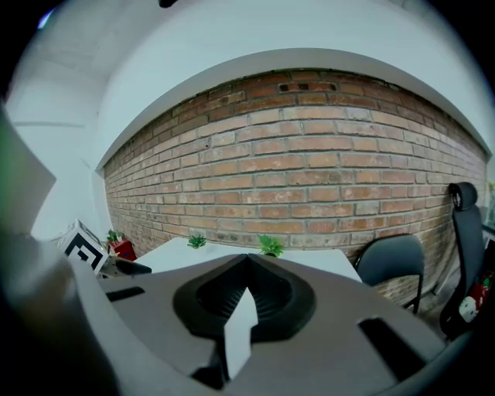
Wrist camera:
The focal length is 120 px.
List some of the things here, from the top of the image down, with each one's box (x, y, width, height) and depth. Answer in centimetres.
- green potted plant: [258, 235, 26, 22]; 33.5 cm
- green potted plant: [188, 235, 18, 14]; 39.6 cm

